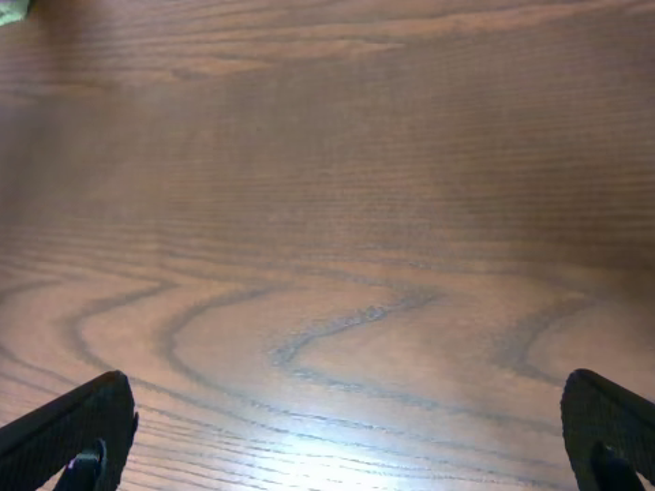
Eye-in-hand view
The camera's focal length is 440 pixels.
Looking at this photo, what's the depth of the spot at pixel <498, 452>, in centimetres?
23.0 cm.

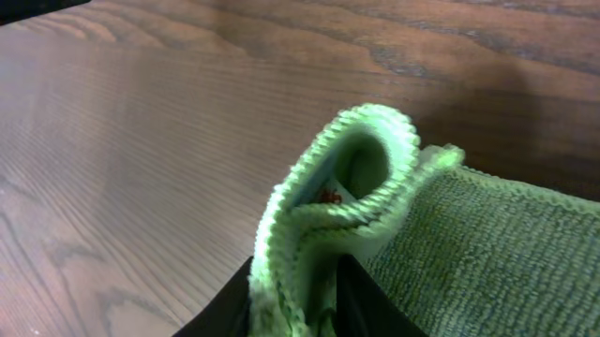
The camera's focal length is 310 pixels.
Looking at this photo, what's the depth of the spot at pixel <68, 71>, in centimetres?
30.8 cm.

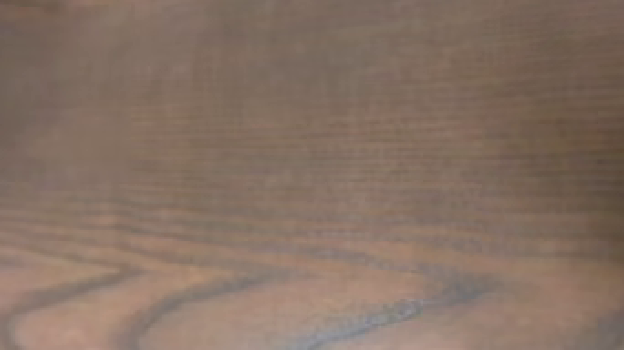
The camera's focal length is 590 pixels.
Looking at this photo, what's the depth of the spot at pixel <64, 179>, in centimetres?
37.8 cm.

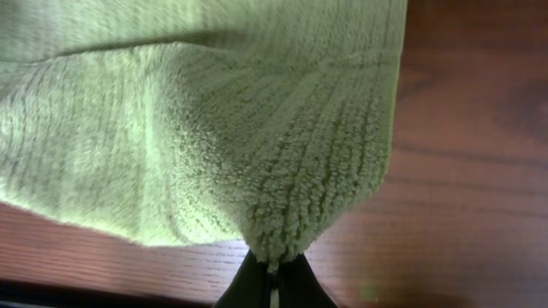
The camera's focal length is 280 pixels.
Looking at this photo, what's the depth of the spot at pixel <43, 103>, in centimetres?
19.9 cm.

